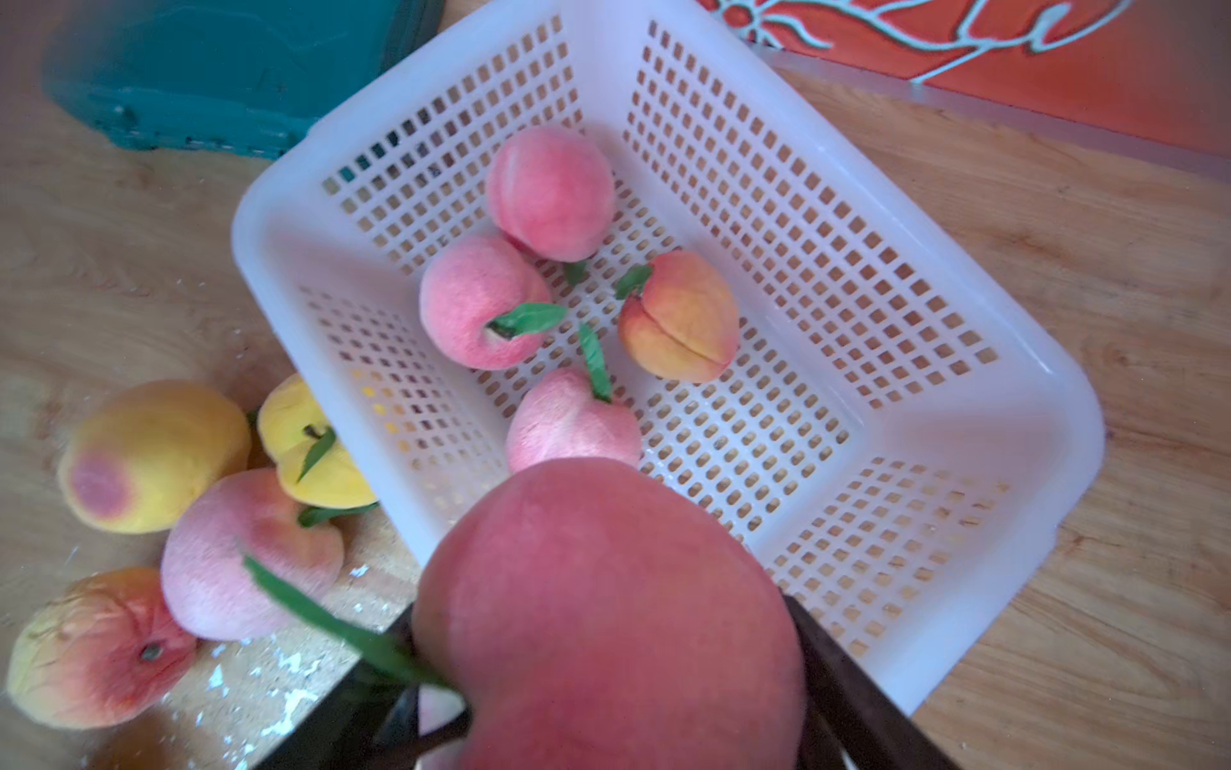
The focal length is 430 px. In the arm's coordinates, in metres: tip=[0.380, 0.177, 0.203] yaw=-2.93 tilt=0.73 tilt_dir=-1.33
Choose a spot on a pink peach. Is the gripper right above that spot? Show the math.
Pink peach: pixel (599, 599)
Going straight down, the gripper lands at: (605, 623)
Offset right in the picture ~ 0.000 m
Offset up in the picture ~ 0.009 m
Picture right, in the arm's axes = (cos(yaw), sin(yaw)) = (cos(-2.93), sin(-2.93)) = (-0.978, -0.210)
Picture up, in the arm's axes = (-sin(yaw), cos(yaw)) = (0.210, -0.978)
Move = offset right * picture right + offset up * picture up = 0.000 * (-0.978, -0.210) + 0.009 * (0.210, -0.978) = (0.002, -0.009) m
Target = tip + move = (0.380, 0.177) + (0.002, -0.009) = (0.382, 0.168) m
Distance to move = sqrt(0.002**2 + (-0.009)**2) = 0.009 m
Lined up (within 0.02 m)? 0.009 < 0.02, so yes
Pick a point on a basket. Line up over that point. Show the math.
Basket: pixel (1065, 427)
Going straight down, the gripper lands at: (605, 623)
Offset right in the picture ~ 0.200 m
Offset up in the picture ~ 0.055 m
Picture right, in the arm's axes = (cos(yaw), sin(yaw)) = (cos(-2.93), sin(-2.93)) = (-0.978, -0.210)
Picture up, in the arm's axes = (-sin(yaw), cos(yaw)) = (0.210, -0.978)
Move = offset right * picture right + offset up * picture up = 0.200 * (-0.978, -0.210) + 0.055 * (0.210, -0.978) = (-0.184, -0.096) m
Target = tip + move = (0.380, 0.177) + (-0.184, -0.096) = (0.196, 0.081) m
Distance to move = sqrt((-0.184)**2 + (-0.096)**2) = 0.208 m
Lined up before the move (within 0.02 m)? 0.208 >= 0.02, so no
